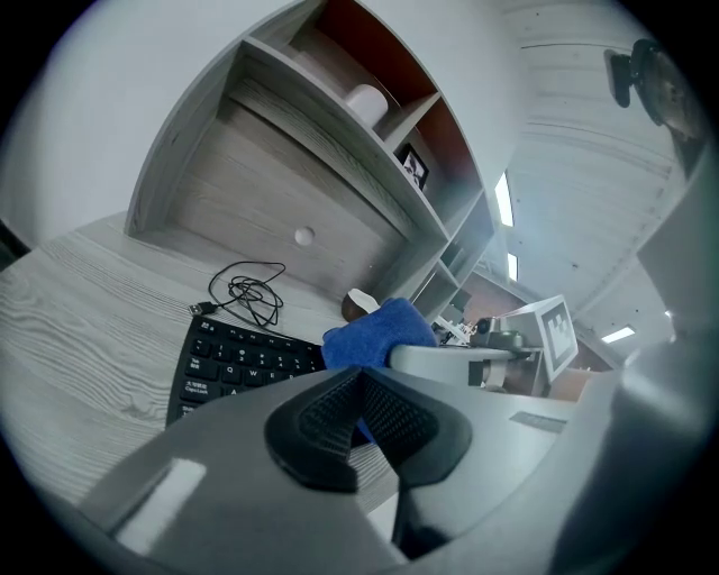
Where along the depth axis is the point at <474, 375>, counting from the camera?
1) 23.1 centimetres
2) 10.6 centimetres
2
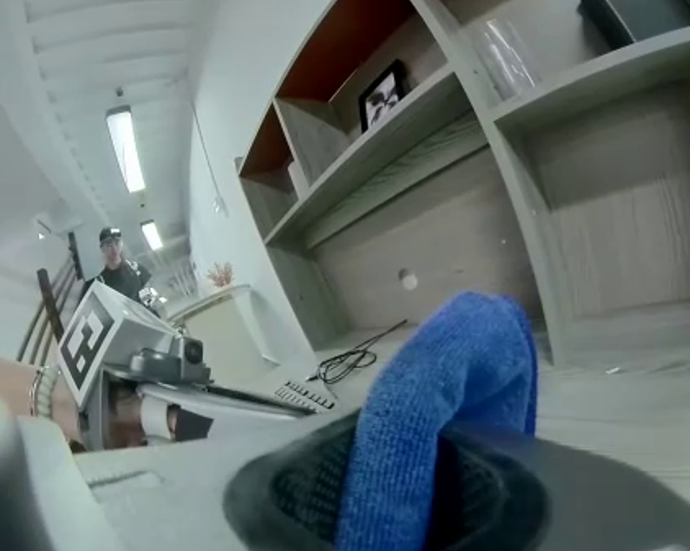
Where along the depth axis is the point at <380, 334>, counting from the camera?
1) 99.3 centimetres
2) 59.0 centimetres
2
